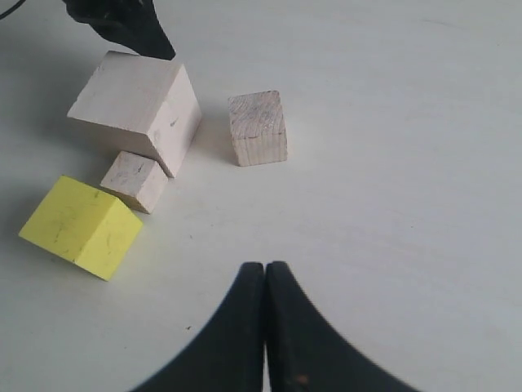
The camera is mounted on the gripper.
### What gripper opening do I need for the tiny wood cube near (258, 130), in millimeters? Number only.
48

